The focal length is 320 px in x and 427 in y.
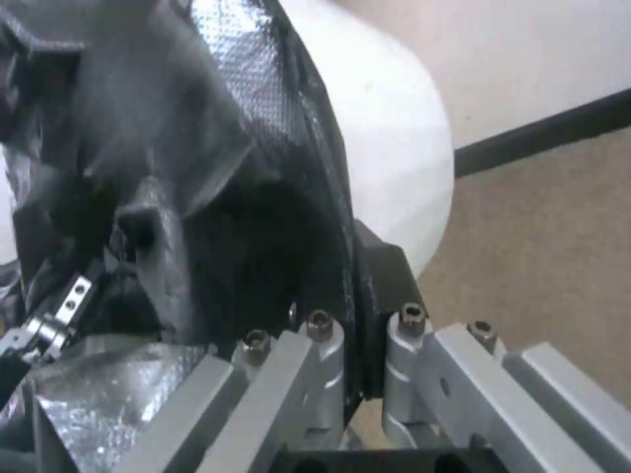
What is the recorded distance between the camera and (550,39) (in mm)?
421

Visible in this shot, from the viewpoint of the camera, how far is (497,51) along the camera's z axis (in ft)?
1.440

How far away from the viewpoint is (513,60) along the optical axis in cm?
44.7

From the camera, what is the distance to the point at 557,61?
0.445 meters

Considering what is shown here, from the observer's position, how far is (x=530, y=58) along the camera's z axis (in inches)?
17.47

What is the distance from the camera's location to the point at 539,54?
43.8cm

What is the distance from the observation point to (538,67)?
45.3cm

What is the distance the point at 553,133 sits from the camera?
1.728ft
